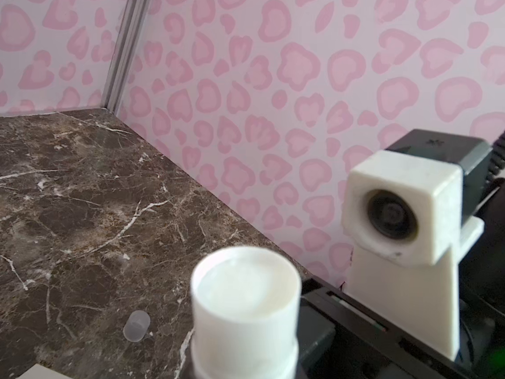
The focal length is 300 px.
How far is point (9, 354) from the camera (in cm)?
29.0
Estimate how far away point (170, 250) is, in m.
0.497
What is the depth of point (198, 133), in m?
0.736
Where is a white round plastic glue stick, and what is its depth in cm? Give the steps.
Pixel: (245, 282)
Opposite edges: (192, 358), (297, 362)
Apparent span = √((297 − 192)² + (362 − 358)²) = 105 px
Real span ≈ 2.3 cm
Depth = focal length × real span / apparent span = 300 × 2.3 / 105 = 6.6 cm
